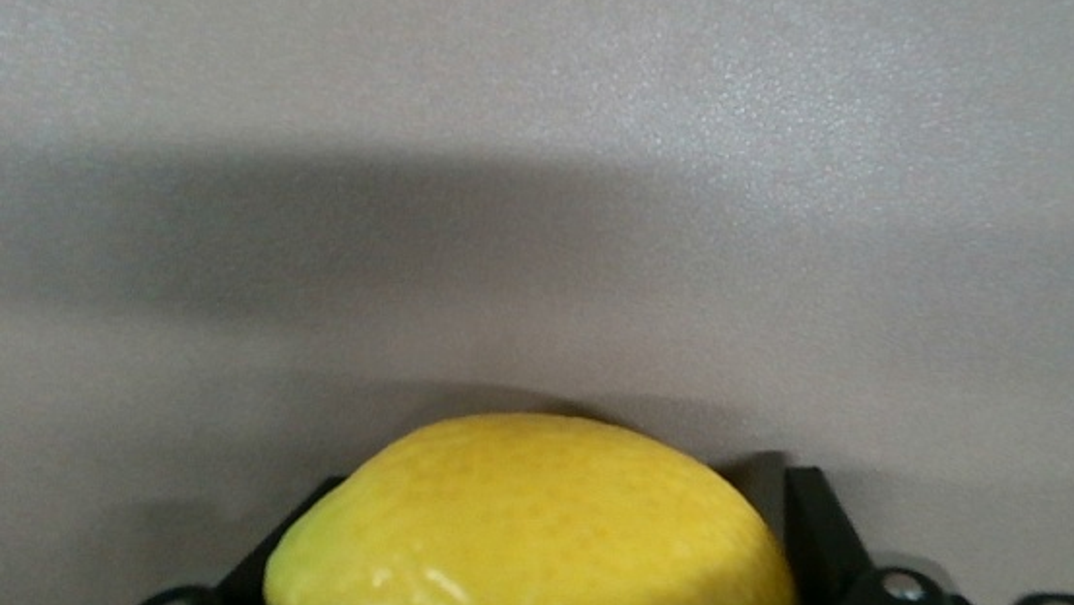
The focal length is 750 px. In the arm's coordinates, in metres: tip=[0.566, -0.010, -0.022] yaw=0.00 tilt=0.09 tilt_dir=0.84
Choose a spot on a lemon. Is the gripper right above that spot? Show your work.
Lemon: at (534, 549)
Where the gripper would land: (575, 483)
Error right in the picture ≈ -0.005 m
Error up in the picture ≈ 0.015 m, ignoring height (the point only appears below the landing spot because of the viewpoint)
Picture right, in the arm's axes = (cos(yaw), sin(yaw)) = (cos(0.00), sin(0.00)) = (1.000, 0.000)
Picture up, in the arm's axes = (-sin(yaw), cos(yaw)) = (0.000, 1.000)
Move = error right × picture right + error up × picture up = -0.005 × (1.000, 0.000) + 0.015 × (0.000, 1.000) = (-0.005, 0.015) m
Target = tip + move = (0.566, -0.010) + (-0.005, 0.015) = (0.561, 0.005) m
Distance to move = √((-0.005)² + 0.015²) = 0.016 m
Lined up (within 0.02 m)? 0.016 < 0.02, so yes
